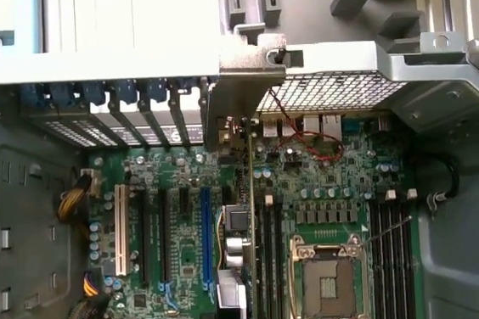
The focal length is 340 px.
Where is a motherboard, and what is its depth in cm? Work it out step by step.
Pixel: (335, 237)
Edge pixels: (89, 252), (418, 247)
Size in pixels = √((418 − 89)² + (252 − 247)²) = 329 px
Actual size ≈ 31.8 cm
Distance = focal length × actual size ÷ size in pixels = 340 × 31.8 ÷ 329 = 32.9 cm
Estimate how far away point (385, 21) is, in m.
0.326
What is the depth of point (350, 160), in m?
0.329
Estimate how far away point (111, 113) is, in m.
0.227
